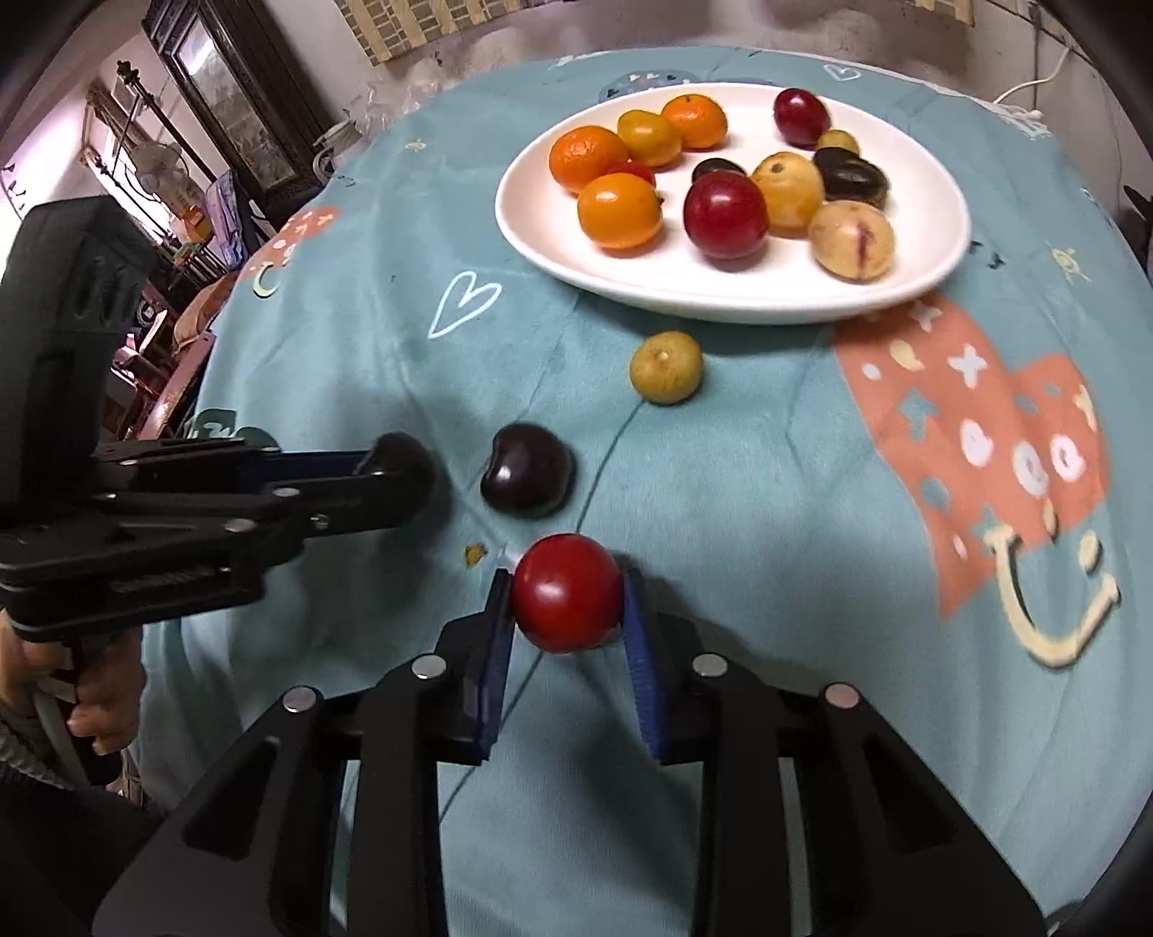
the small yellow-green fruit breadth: 2.7 cm
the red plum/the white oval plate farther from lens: the white oval plate
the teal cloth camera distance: 14.4 cm
